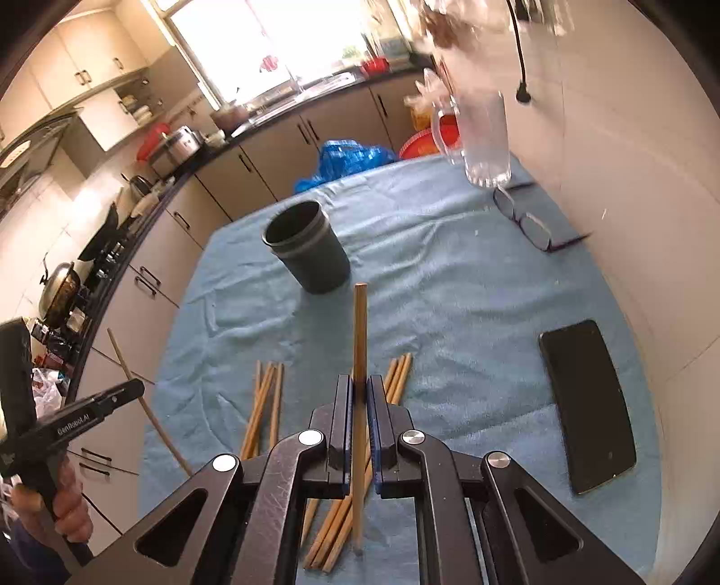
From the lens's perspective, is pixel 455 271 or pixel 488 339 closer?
pixel 488 339

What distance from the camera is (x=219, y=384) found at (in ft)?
1.134

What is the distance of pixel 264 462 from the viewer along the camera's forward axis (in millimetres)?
68

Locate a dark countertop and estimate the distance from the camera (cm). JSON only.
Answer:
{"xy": [169, 196], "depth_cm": 111.0}

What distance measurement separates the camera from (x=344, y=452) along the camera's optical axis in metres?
0.072

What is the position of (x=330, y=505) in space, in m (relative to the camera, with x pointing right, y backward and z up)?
(-0.024, -0.216, -0.185)

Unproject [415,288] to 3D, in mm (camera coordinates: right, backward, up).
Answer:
(71, -322, 27)

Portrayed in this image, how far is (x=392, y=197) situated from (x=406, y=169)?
0.097 m

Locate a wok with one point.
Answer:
[58,289]

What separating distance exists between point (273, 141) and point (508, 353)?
1457 millimetres

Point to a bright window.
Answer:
[278,40]

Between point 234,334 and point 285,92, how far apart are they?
5.887ft

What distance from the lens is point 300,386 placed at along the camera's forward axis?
0.994 feet

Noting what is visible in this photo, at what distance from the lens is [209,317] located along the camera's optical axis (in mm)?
436

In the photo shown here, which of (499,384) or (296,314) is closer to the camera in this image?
(499,384)

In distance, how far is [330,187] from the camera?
1.732 ft

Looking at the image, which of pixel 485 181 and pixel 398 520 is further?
pixel 485 181

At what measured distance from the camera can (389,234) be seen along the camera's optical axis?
38.8cm

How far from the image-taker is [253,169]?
52.57 inches

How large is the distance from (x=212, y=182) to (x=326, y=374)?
158.0 cm
